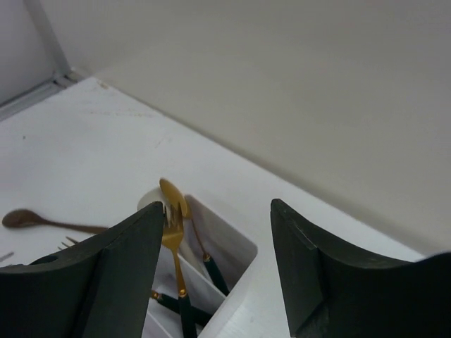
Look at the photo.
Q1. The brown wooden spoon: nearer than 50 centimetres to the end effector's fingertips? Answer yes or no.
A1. Yes.

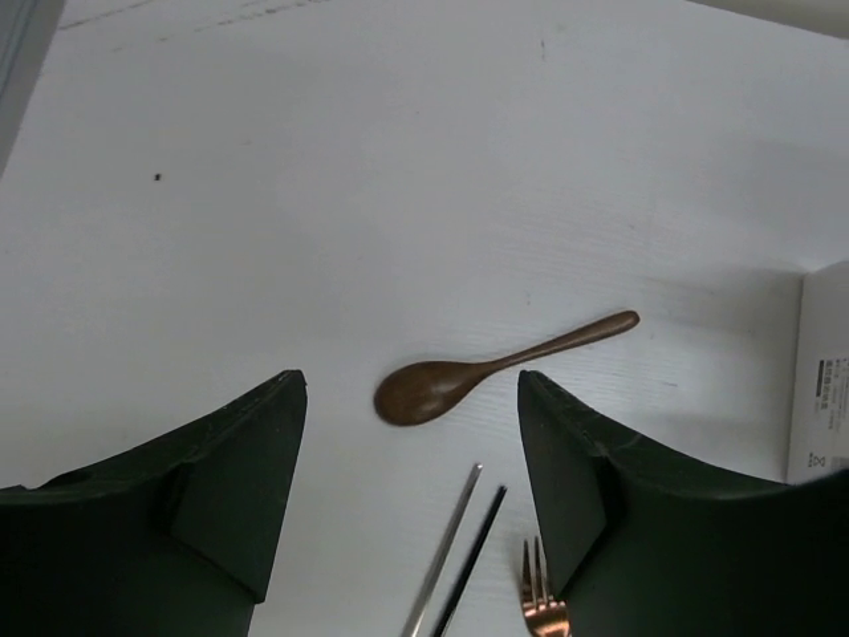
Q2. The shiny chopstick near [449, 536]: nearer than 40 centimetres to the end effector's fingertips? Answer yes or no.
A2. Yes.

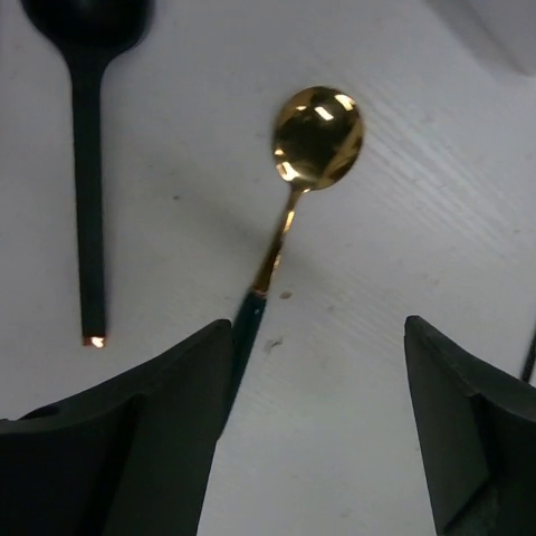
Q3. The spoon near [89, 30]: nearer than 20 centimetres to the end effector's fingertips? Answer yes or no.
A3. Yes.

